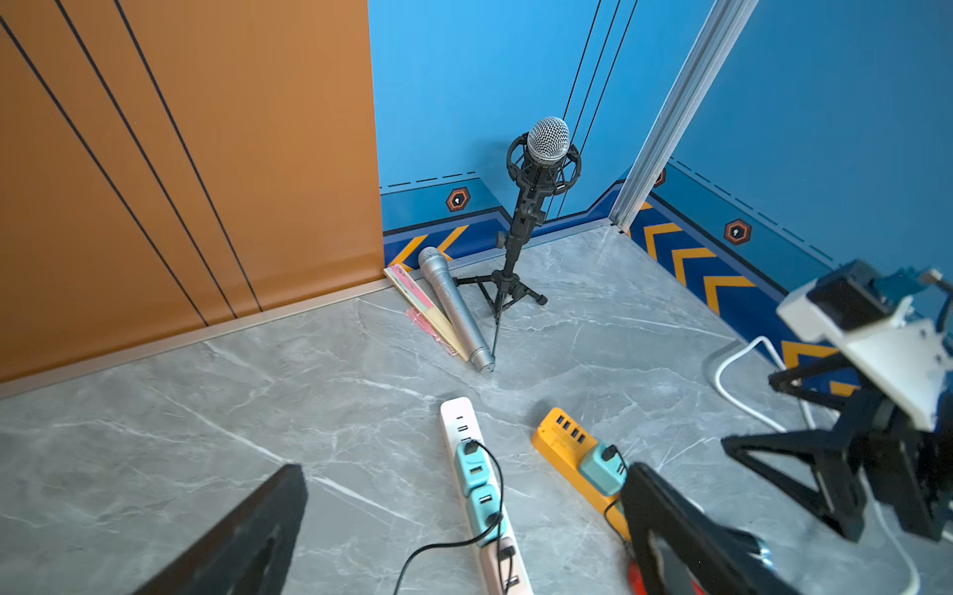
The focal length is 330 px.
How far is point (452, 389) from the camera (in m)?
0.466
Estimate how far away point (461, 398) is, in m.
0.432
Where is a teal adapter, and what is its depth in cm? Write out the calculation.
Pixel: (603, 465)
Edges: (592, 484), (619, 454)
Apparent size = sqrt((619 - 592)**2 + (484 - 454)**2) = 40 px
True size ~ 4.3 cm
Distance = focal length * true size / apparent size = 330 * 4.3 / 40 = 35.5 cm
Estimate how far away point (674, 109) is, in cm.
65.0
